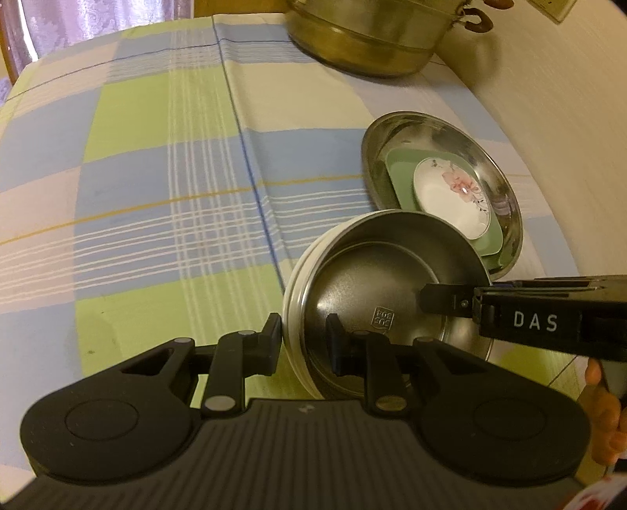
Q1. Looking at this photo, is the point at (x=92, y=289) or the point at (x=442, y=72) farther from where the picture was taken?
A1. The point at (x=442, y=72)

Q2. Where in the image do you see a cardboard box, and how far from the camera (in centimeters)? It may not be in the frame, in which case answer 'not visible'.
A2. not visible

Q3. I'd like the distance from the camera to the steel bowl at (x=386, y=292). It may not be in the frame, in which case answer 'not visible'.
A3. About 17.9 centimetres

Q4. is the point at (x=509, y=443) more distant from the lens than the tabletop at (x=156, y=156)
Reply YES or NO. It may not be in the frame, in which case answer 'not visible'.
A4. NO

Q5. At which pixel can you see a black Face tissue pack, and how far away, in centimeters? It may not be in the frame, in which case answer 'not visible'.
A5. not visible

